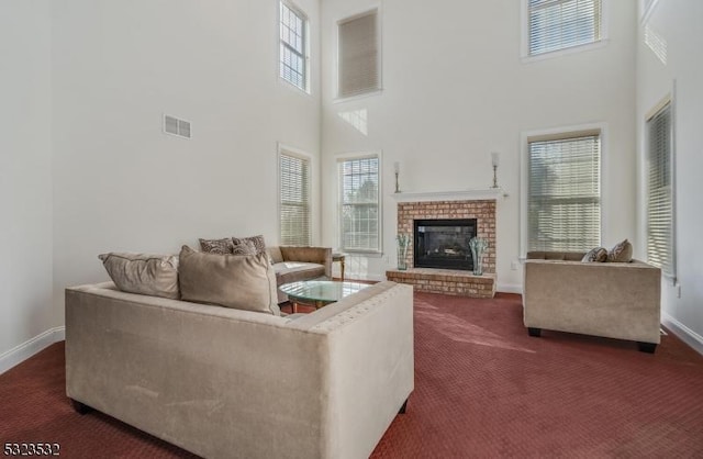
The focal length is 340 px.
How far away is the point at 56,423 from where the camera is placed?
176 cm

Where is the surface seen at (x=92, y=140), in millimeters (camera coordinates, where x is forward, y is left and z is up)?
(3061, 2358, 816)

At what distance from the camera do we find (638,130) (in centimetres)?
426

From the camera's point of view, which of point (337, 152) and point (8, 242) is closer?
point (8, 242)

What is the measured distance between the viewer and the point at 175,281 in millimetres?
1661

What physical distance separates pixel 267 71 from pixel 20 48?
3078 mm

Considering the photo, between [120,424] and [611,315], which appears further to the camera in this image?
[611,315]

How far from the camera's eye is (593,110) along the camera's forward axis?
14.9ft

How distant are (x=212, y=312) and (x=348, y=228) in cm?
496

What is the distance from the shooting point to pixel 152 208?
3.55 m

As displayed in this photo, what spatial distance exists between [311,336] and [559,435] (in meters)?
1.46

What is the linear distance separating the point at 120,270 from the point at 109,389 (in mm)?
583

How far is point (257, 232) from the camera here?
4.92 m

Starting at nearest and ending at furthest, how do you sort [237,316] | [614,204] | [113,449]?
[237,316] < [113,449] < [614,204]

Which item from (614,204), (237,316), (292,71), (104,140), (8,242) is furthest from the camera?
(292,71)

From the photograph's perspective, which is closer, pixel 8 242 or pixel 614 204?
pixel 8 242

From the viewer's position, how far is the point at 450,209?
534 cm

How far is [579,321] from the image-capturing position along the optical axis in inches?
114

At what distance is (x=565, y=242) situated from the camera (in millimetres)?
4758

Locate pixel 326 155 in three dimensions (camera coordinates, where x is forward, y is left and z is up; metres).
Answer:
(6.40, 0.47, 1.41)

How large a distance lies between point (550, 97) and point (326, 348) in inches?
206

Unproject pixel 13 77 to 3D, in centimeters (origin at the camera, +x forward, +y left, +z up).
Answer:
(244, 245, 111)

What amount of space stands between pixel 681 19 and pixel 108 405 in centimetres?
528
